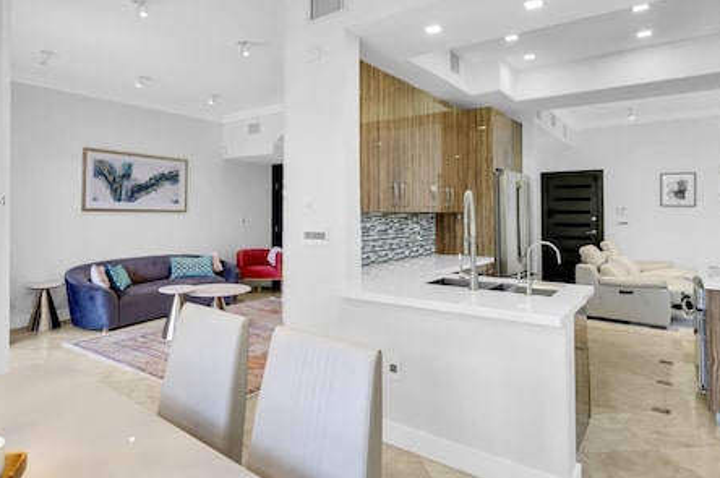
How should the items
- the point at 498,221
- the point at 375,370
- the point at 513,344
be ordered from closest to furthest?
the point at 375,370 < the point at 513,344 < the point at 498,221

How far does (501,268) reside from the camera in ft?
16.4

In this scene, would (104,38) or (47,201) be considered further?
(47,201)

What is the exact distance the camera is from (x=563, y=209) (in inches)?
331

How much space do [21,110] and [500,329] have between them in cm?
548

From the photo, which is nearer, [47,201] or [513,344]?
[513,344]

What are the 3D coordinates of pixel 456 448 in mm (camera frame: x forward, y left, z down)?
(2511, -473, 1049)

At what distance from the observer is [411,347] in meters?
2.61

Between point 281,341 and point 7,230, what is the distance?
5.80 ft

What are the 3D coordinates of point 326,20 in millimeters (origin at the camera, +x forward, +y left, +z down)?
(2763, 211, -1360)

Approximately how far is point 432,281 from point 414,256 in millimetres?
1477

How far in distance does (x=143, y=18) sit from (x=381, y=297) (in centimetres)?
282

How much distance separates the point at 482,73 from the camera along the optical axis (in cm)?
443

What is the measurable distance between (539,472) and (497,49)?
3.31 meters

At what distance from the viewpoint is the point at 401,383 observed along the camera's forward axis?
2676 millimetres

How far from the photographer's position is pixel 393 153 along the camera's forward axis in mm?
3569

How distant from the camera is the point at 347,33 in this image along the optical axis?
2.73m

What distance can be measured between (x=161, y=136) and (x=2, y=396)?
562cm

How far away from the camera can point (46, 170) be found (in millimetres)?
5090

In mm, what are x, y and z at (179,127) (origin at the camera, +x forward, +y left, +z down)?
(6597, 2716, -1680)

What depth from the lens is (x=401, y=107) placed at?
373 cm

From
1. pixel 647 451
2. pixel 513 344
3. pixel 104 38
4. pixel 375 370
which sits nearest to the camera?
pixel 375 370

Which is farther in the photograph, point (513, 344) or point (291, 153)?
point (291, 153)
